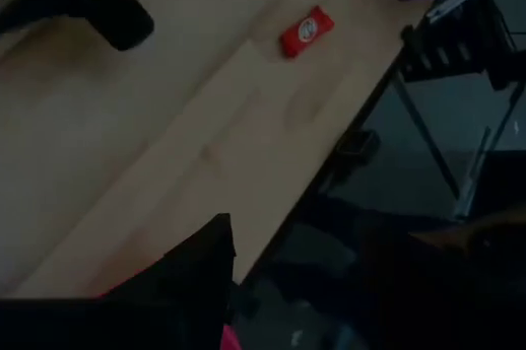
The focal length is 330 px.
Operator: Project the fingertip-to-red candy bar at (315, 25) vector onto the approach axis: how long is it?
(A) 73 cm (B) 142 cm (C) 38 cm
Robot: C
Operator: Estimate the sideways and vertical offset of the red candy bar at (315, 25) from the gripper's line of sight.
(A) 5 cm to the right and 9 cm up (B) 5 cm to the right and 9 cm down (C) 5 cm to the left and 9 cm down (D) 5 cm to the left and 9 cm up
Robot: A
